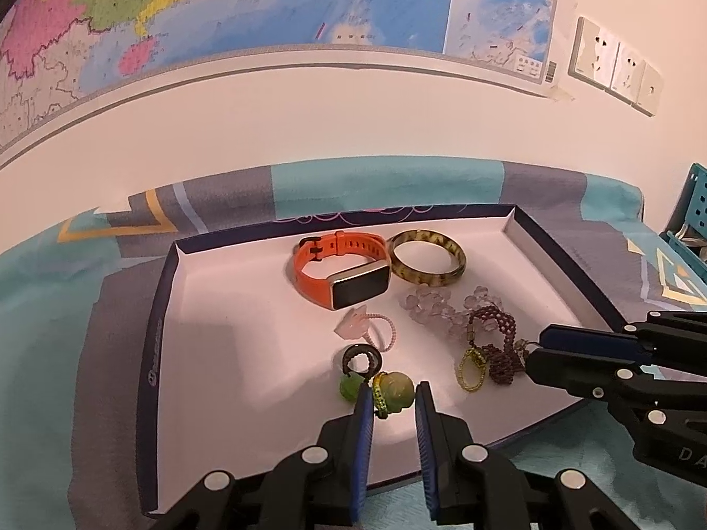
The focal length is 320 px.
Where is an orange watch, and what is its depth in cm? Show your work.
Location: (347, 287)
Edges: (295, 278), (389, 260)
Span in pixels = √((389 − 295)² + (278 − 260)²) = 96 px
Real span ≈ 6.2 cm
Distance = focal length × real span ÷ span in pixels = 320 × 6.2 ÷ 96 = 20.7 cm
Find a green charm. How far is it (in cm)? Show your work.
Location: (396, 387)
Edges: (392, 372), (403, 408)
Span in pixels = √((403 − 392)² + (408 − 372)²) = 38 px
Real span ≈ 1.5 cm
Distance = focal length × real span ÷ span in pixels = 320 × 1.5 ÷ 38 = 12.6 cm
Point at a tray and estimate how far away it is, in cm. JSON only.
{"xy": [242, 359], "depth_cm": 17.2}
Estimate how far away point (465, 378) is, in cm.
18.2
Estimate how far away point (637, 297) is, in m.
0.262
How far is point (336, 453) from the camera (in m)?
0.083
